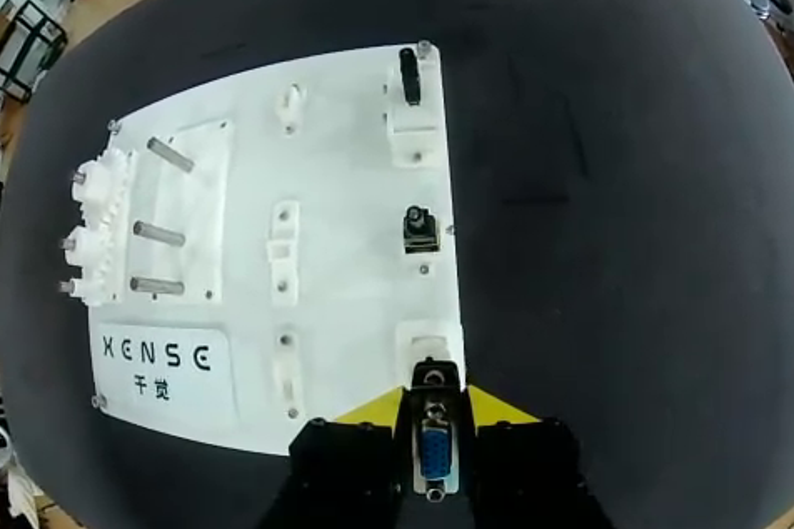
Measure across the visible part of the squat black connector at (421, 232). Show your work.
Physical span ≈ 2.1 cm
Opposite edges: (421, 207), (421, 252)
Apparent span = 252 - 207 = 45 px
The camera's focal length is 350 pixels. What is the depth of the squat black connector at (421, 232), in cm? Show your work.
Depth = focal length × physical span / apparent span = 350 × 2.1 / 45 = 16.3 cm
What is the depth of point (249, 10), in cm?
21.1
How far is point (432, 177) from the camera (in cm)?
18.9
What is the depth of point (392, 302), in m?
0.181
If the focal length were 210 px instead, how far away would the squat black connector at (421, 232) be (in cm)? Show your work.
Depth = focal length × physical span / apparent span = 210 × 2.1 / 45 = 9.8 cm
